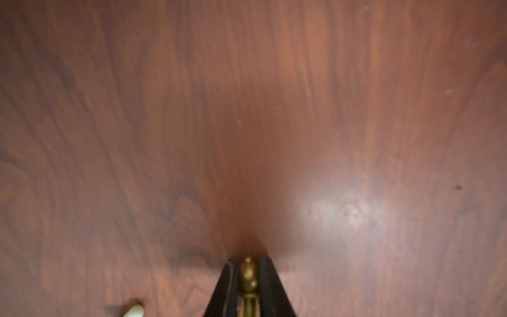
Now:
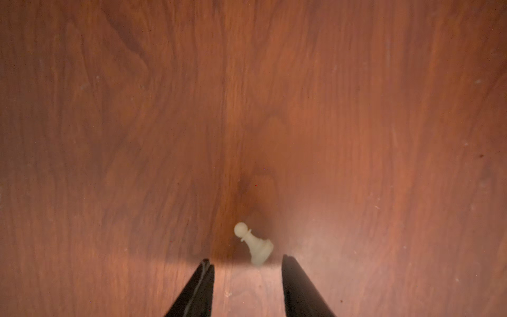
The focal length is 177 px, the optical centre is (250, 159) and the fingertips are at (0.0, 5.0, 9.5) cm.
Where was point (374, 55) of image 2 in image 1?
[288, 93]
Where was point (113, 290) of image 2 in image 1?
out of view
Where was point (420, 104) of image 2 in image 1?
[364, 141]
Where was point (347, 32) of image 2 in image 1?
[243, 72]
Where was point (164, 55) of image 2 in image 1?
[39, 156]
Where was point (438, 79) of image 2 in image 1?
[386, 103]
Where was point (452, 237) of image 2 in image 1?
[426, 279]
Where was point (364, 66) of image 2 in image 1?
[277, 112]
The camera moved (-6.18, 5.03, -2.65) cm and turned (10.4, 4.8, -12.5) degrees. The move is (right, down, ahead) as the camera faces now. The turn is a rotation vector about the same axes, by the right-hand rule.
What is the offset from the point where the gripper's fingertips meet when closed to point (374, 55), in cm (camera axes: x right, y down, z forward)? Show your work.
Match in image 1: (288, 93)
Lens distortion: small
Corrected for the turn = (288, 93) rotated by (-10.4, -4.8, 12.5) degrees = (281, 136)
Shift in x = 281 - 374 = -93 px
Pixels from centre = 281 - 250 = 31 px
Depth = (focal length · move right - pixels from centre · move ahead) / shift = (177 · (-6.18) - 31 · (-2.65)) / (-93) = (-1093.86 - (-82.15)) / (-93) = -1011.71 / (-93) = 10.9 cm
Right of the camera ≈ 7.6 cm
Down from the camera ≈ -6.1 cm
Offset = (right, down, depth) - fingertips = (7.6, -6.1, 10.9) - (0.0, 5.0, 9.5) = (7.6, -11.1, 1.4) cm
Between the fingers? no
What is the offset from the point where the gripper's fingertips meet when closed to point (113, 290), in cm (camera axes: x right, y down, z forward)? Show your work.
Match in image 1: out of view, so can't triangulate
Estimated depth ≈ 12.1 cm
Right of the camera ≈ -9.4 cm
Down from the camera ≈ 8.4 cm
Offset = (right, down, depth) - fingertips = (-9.4, 8.4, 12.1) - (0.0, 5.0, 9.5) = (-9.4, 3.4, 2.6) cm
Between the fingers? no
